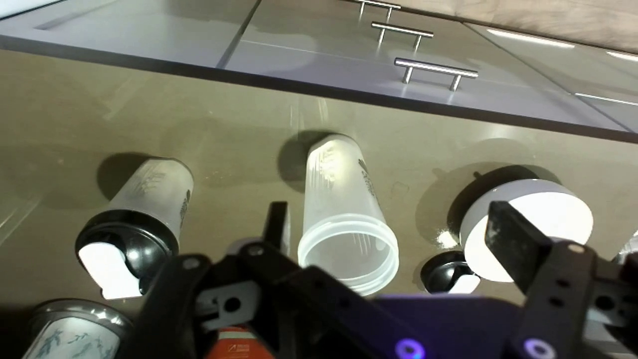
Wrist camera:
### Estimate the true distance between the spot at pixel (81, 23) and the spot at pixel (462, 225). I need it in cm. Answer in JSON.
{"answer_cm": 62.3}

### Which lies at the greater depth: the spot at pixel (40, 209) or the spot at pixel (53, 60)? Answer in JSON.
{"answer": "spot at pixel (40, 209)"}

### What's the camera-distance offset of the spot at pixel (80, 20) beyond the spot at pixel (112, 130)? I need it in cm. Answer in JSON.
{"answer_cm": 9.1}

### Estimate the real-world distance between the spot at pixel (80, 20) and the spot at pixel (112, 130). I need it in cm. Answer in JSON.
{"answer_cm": 22.2}

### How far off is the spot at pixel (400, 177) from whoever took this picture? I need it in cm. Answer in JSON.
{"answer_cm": 50.8}

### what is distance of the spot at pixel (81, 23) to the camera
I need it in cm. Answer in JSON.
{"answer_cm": 53.3}

